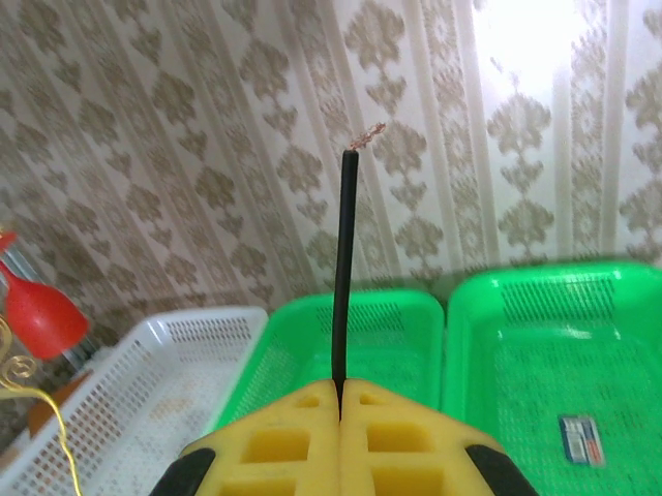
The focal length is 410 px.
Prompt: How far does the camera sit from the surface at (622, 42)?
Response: 0.404 metres

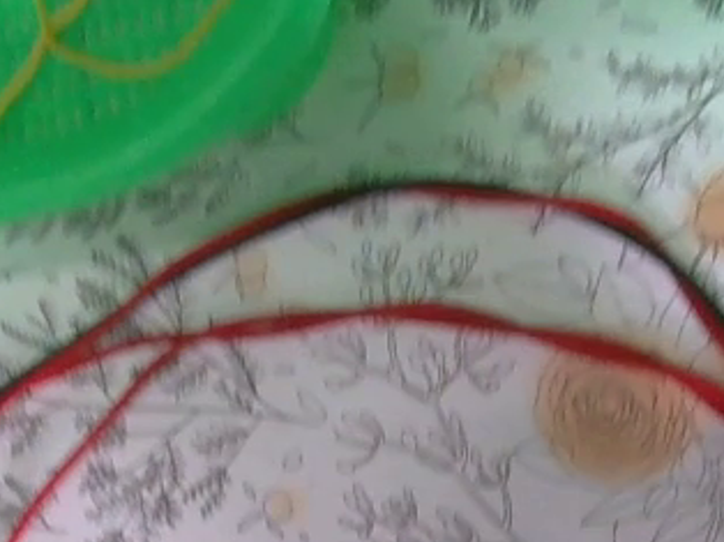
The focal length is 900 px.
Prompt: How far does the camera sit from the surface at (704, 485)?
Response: 0.220 metres

